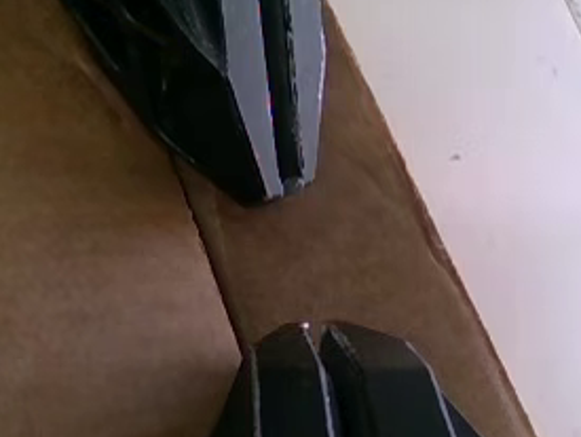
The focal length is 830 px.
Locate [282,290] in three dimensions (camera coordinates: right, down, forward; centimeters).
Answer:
(-0.1, 1.0, 10.7)

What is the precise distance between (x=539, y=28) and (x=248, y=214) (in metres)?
0.181

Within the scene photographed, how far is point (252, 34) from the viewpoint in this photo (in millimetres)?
98

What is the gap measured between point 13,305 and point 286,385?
0.033 m

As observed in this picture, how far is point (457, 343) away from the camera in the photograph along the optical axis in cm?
10.9

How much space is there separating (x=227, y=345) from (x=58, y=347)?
0.066 feet

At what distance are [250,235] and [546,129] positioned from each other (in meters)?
0.155

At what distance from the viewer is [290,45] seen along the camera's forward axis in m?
0.103

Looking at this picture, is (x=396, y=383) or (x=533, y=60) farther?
(x=533, y=60)

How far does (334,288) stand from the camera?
0.109 meters

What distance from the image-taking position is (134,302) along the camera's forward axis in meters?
0.097

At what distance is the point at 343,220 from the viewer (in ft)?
0.377

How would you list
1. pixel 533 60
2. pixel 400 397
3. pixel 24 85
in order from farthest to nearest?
pixel 533 60 > pixel 24 85 > pixel 400 397

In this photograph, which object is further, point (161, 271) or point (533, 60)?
point (533, 60)

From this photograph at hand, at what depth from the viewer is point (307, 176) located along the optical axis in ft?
0.369

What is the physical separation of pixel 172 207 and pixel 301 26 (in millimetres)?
27

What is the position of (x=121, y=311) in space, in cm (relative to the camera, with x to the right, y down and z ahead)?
(-2.0, 1.1, 9.5)

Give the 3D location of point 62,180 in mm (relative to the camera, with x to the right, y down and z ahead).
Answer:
(-28, -4, 102)

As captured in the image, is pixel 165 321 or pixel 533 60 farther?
pixel 533 60

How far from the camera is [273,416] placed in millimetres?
74

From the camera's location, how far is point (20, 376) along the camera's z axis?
0.283 ft

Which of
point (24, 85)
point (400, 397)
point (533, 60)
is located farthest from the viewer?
point (533, 60)

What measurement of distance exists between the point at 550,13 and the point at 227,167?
0.631 ft
